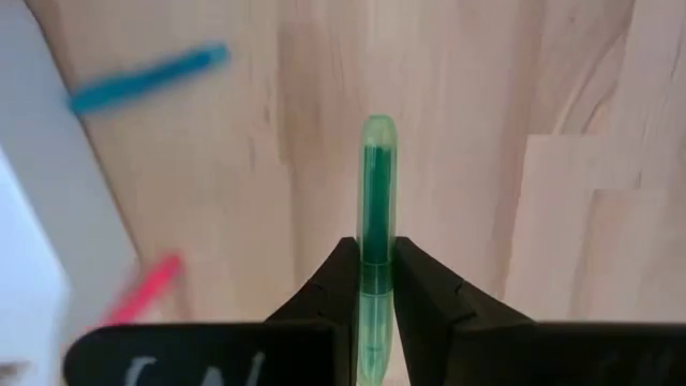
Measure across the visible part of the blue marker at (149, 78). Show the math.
Physical size ≈ 9.0 cm
Opposite edges: (70, 104), (228, 53)
Apparent size = sqrt((228 - 70)^2 + (104 - 53)^2) = 166 px
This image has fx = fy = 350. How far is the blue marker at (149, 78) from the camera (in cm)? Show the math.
Depth = focal length * physical size / apparent size = 350 * 9.0 / 166 = 19.0 cm
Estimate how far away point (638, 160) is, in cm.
20.5
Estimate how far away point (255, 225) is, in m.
0.213
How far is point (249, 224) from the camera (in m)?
0.213
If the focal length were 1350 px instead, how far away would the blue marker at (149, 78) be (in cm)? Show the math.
Depth = focal length * physical size / apparent size = 1350 * 9.0 / 166 = 73.2 cm
